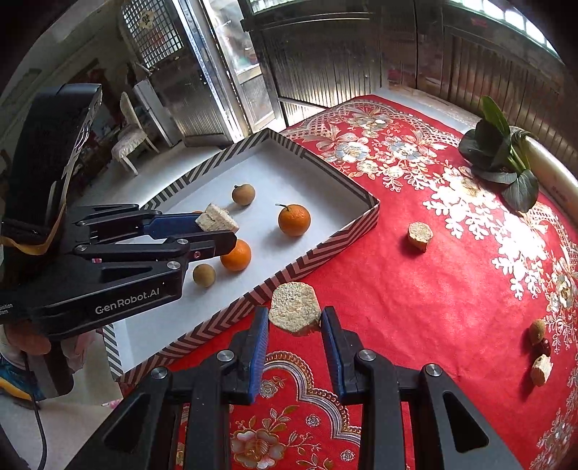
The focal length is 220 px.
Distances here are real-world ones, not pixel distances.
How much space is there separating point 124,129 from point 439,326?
360.3 centimetres

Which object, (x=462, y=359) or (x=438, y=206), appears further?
(x=438, y=206)

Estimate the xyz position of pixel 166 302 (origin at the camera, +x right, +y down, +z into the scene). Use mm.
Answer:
(-61, 23, 97)

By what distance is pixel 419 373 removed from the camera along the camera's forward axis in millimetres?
68

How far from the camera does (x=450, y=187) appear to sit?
224mm

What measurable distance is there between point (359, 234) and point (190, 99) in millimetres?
2123

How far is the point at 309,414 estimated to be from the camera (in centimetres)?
14.8

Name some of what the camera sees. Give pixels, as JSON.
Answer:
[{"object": "brown fruit", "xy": [537, 331]}, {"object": "small chunk", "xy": [541, 369]}]

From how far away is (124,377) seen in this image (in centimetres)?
15.2

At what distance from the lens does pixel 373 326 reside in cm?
17.5

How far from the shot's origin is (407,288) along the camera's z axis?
0.183 m

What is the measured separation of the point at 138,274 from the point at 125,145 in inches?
112.81

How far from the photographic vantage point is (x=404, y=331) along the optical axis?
0.166 m

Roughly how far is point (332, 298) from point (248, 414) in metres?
0.129

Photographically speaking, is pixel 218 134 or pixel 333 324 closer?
pixel 333 324

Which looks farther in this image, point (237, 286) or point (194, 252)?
point (237, 286)

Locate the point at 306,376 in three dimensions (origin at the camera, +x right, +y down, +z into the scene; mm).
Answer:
(13, 99, 166)

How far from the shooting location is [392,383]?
0.198 feet
